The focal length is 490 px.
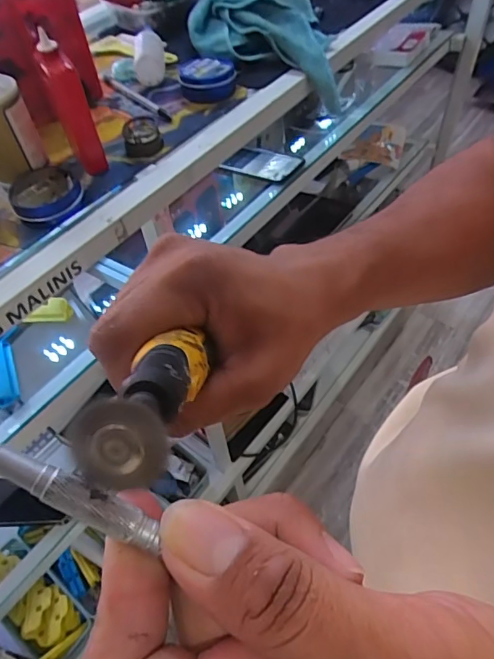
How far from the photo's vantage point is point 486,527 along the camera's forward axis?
21.3 centimetres

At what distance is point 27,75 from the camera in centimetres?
50.6

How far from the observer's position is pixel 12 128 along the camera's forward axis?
413 millimetres

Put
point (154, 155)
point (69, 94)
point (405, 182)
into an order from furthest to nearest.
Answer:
point (405, 182) > point (154, 155) > point (69, 94)

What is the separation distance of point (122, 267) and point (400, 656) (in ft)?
2.101

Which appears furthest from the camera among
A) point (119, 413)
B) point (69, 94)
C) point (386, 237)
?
point (69, 94)

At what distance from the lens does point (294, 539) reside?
12.7cm

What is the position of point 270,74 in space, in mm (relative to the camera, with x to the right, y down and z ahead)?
(27, -298, 571)

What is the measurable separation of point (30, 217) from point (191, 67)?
0.255 m

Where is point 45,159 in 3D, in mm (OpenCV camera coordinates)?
(-189, -160, 459)

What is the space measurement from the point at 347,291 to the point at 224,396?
9.7 centimetres

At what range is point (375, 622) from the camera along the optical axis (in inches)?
4.09

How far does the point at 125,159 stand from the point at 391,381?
3.977ft

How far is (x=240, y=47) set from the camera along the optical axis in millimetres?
574

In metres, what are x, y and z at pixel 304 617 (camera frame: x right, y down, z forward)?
(0.013, 0.063, 0.107)

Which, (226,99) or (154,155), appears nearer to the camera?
(154,155)

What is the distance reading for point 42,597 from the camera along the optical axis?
2.851 ft

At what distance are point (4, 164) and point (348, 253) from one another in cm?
33.8

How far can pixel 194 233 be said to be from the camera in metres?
1.083

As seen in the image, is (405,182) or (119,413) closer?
(119,413)

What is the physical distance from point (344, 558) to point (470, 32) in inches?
47.65

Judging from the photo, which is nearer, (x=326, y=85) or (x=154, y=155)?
(x=154, y=155)

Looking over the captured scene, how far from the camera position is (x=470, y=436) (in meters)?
0.230
